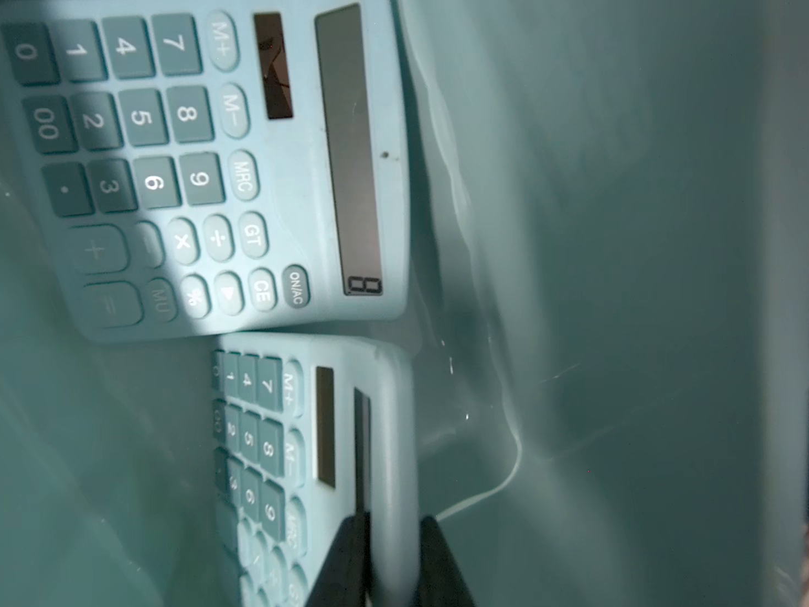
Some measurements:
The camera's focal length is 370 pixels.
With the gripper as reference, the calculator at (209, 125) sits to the left.
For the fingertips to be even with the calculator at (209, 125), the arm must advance 3.6 inches.
